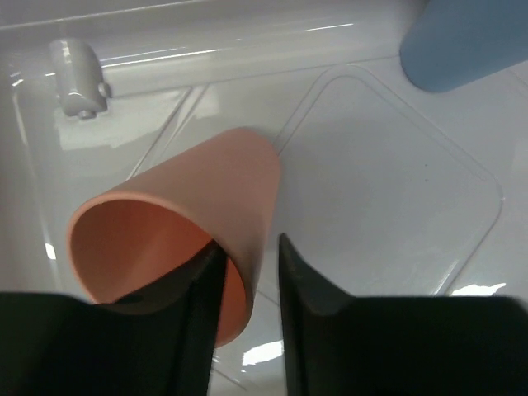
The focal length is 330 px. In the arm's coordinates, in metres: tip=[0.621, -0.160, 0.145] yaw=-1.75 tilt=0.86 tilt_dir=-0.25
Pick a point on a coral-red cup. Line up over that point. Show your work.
Coral-red cup: pixel (206, 206)
Going straight down, the gripper lands at: (250, 237)
Offset right in the image ~ -0.017 m
Offset up in the image ~ 0.015 m
Image right, in the arm's axes = (cos(yaw), sin(yaw)) = (cos(-1.75), sin(-1.75)) = (-0.178, -0.984)
Image up, in the arm's axes = (-sin(yaw), cos(yaw)) = (0.984, -0.178)
Move = offset right * image right + offset up * image up = -0.017 * (-0.178, -0.984) + 0.015 * (0.984, -0.178) = (0.018, 0.014) m
Target = tip + move = (0.621, -0.160) + (0.018, 0.014) = (0.639, -0.146) m
Length of the move = sqrt(0.018**2 + 0.014**2) = 0.023 m
Already lined up (within 0.02 m)? 0.023 >= 0.02, so no
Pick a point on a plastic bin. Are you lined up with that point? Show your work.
Plastic bin: pixel (371, 190)
Going straight down, the gripper lands at: (250, 237)
Offset right in the image ~ 0.105 m
Offset up in the image ~ 0.024 m
Image right, in the arm's axes = (cos(yaw), sin(yaw)) = (cos(-1.75), sin(-1.75)) = (-0.178, -0.984)
Image up, in the arm's axes = (-sin(yaw), cos(yaw)) = (0.984, -0.178)
Move = offset right * image right + offset up * image up = 0.105 * (-0.178, -0.984) + 0.024 * (0.984, -0.178) = (0.005, -0.108) m
Target = tip + move = (0.621, -0.160) + (0.005, -0.108) = (0.626, -0.268) m
Length of the move = sqrt(0.005**2 + (-0.108)**2) = 0.108 m
Lined up (within 0.02 m)? 0.108 >= 0.02, so no
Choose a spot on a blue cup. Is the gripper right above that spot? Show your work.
Blue cup: pixel (462, 41)
Going straight down, the gripper lands at: (250, 237)
Offset right in the image ~ 0.128 m
Offset up in the image ~ 0.113 m
Image right, in the arm's axes = (cos(yaw), sin(yaw)) = (cos(-1.75), sin(-1.75)) = (-0.178, -0.984)
Image up, in the arm's axes = (-sin(yaw), cos(yaw)) = (0.984, -0.178)
Move = offset right * image right + offset up * image up = 0.128 * (-0.178, -0.984) + 0.113 * (0.984, -0.178) = (0.088, -0.146) m
Target = tip + move = (0.621, -0.160) + (0.088, -0.146) = (0.709, -0.306) m
Length of the move = sqrt(0.088**2 + (-0.146)**2) = 0.170 m
Lined up (within 0.02 m)? 0.170 >= 0.02, so no
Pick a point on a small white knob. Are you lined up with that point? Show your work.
Small white knob: pixel (78, 70)
Going straight down, the gripper lands at: (250, 237)
Offset right in the image ~ -0.124 m
Offset up in the image ~ 0.110 m
Image right, in the arm's axes = (cos(yaw), sin(yaw)) = (cos(-1.75), sin(-1.75)) = (-0.178, -0.984)
Image up, in the arm's axes = (-sin(yaw), cos(yaw)) = (0.984, -0.178)
Move = offset right * image right + offset up * image up = -0.124 * (-0.178, -0.984) + 0.110 * (0.984, -0.178) = (0.130, 0.102) m
Target = tip + move = (0.621, -0.160) + (0.130, 0.102) = (0.751, -0.058) m
Length of the move = sqrt(0.130**2 + 0.102**2) = 0.165 m
Lined up (within 0.02 m)? 0.165 >= 0.02, so no
